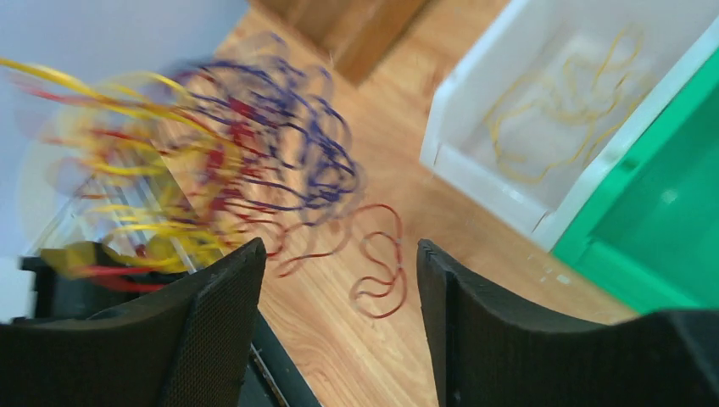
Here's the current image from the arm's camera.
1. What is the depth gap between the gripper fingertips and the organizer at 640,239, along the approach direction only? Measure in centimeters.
about 5.9 cm
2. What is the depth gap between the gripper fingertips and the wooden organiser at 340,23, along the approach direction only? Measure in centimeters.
about 34.9 cm
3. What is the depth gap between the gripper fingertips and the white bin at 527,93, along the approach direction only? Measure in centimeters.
about 18.9 cm
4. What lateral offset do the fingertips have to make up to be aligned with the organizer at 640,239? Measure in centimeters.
right by 20.0 cm
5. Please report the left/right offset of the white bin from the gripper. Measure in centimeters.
right by 15.1 cm
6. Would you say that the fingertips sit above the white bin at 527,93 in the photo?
no
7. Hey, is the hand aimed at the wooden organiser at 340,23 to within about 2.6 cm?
no
